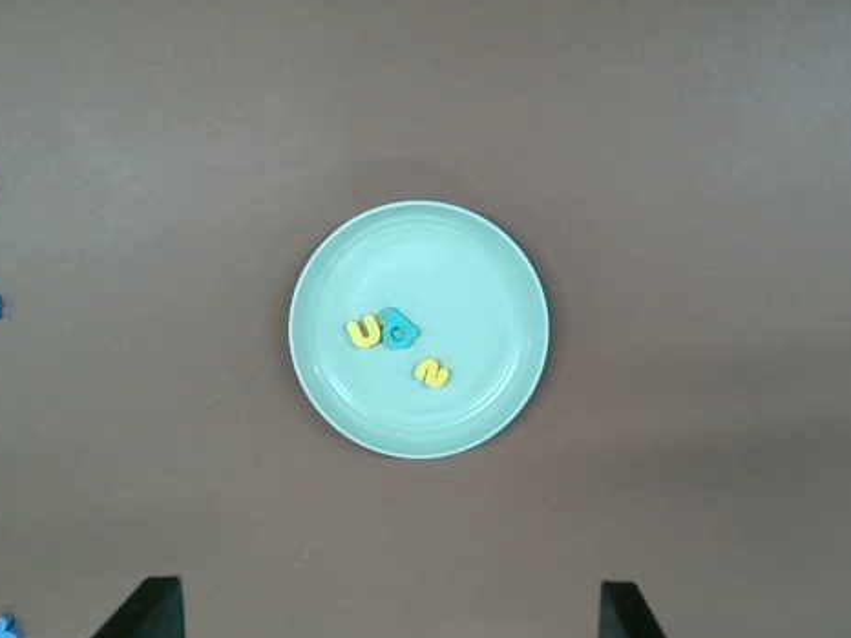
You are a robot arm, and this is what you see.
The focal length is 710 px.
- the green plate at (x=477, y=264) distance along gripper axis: 15.5 inches
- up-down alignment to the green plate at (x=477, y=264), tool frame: up 2.9 inches
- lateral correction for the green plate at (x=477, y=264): right
